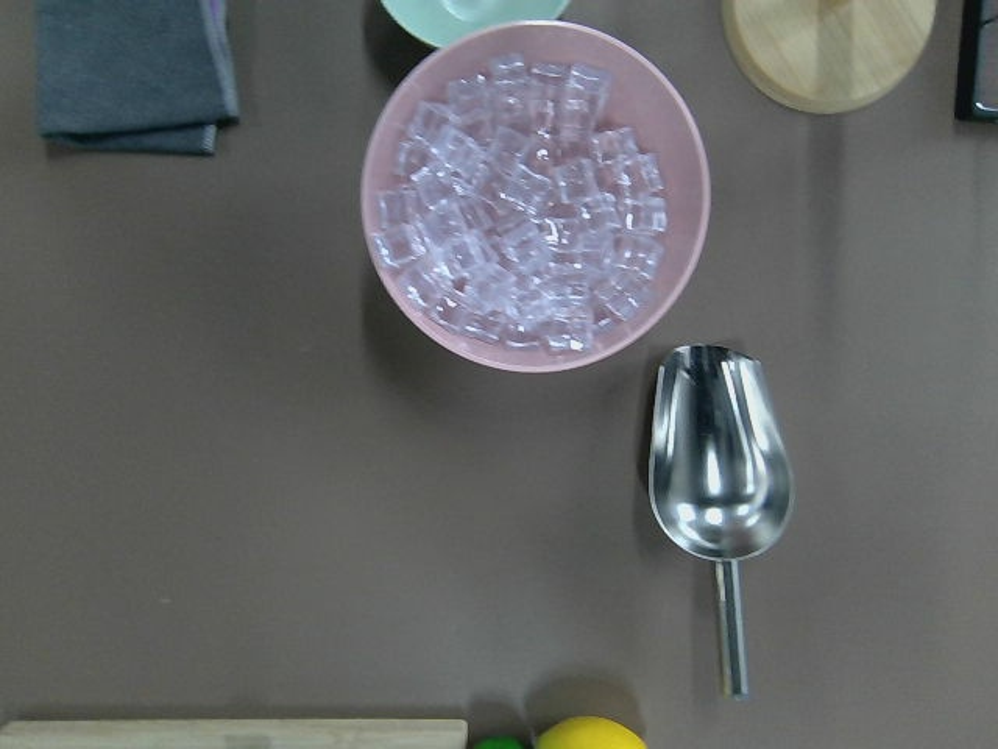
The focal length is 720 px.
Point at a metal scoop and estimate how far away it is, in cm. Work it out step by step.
Pixel: (719, 468)
Edge pixels: (721, 347), (721, 670)
Span in the image = 670 - 347 = 323 px
Actual span ~ 22.1 cm
Distance from the camera = focal length * actual span / span in the image = 720 * 22.1 / 323 = 49.3 cm
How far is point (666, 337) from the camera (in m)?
0.516
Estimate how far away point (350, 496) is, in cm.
51.4
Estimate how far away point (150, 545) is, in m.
0.510
